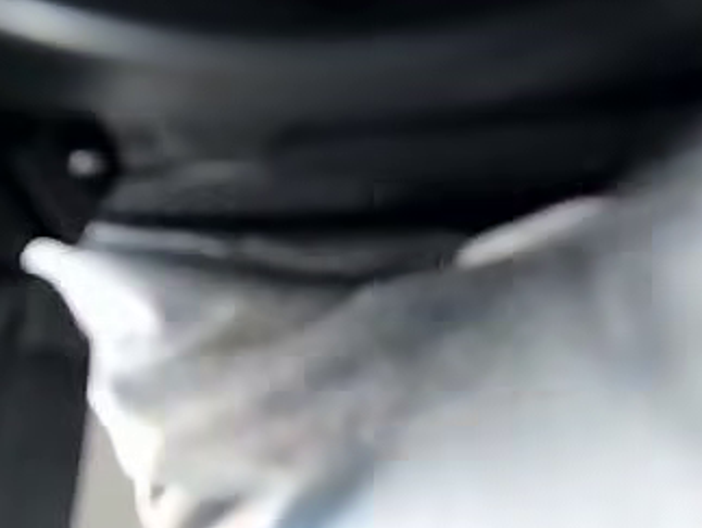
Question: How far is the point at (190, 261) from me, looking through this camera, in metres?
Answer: 0.092 m

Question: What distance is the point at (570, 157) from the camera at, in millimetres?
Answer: 75 mm

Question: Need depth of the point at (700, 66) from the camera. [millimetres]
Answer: 65 mm

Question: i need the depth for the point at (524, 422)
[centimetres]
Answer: 7.7 cm

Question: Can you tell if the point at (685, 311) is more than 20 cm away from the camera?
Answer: nope

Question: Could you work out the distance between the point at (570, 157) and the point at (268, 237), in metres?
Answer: 0.039 m

